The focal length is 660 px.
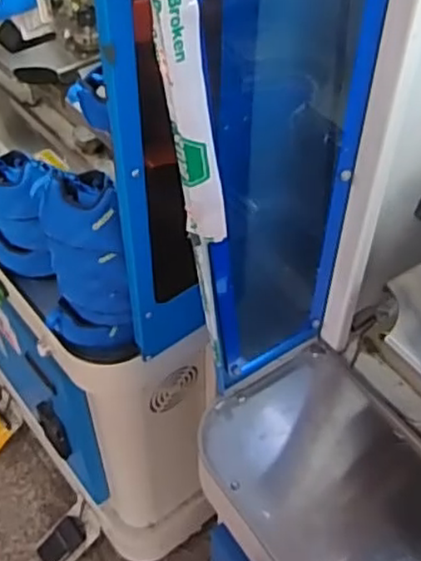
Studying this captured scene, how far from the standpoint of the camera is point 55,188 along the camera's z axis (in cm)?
70.1

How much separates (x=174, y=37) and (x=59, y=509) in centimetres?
137.5

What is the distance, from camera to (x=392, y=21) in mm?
535

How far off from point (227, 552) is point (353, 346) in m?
0.301

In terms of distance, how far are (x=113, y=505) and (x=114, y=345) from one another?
576 mm

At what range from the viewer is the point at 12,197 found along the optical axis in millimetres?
860

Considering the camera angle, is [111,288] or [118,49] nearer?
[118,49]

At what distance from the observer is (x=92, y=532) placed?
1.451m

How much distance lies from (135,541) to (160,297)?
2.434 ft

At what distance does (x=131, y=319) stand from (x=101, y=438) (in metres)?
0.370

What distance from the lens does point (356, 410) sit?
89.1 centimetres

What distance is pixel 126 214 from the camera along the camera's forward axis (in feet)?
2.210

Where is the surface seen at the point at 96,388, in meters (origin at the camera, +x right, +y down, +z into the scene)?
(-0.165, 0.156, 0.960)

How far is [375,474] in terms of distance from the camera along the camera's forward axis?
874 millimetres

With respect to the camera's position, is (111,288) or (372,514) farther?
(372,514)

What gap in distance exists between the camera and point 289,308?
956mm

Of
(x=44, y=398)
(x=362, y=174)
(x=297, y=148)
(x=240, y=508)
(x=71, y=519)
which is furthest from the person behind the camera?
(x=71, y=519)

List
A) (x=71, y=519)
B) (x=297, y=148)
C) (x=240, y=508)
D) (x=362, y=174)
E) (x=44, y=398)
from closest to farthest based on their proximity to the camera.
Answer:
(x=362, y=174) → (x=240, y=508) → (x=297, y=148) → (x=44, y=398) → (x=71, y=519)

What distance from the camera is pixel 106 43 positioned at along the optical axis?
0.526 m

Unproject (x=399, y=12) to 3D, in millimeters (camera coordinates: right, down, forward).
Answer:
(155, -219, 524)

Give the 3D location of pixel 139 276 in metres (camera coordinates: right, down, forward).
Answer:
(-0.081, -0.005, 0.750)

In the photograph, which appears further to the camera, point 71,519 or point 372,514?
point 71,519

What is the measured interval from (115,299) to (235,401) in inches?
7.77
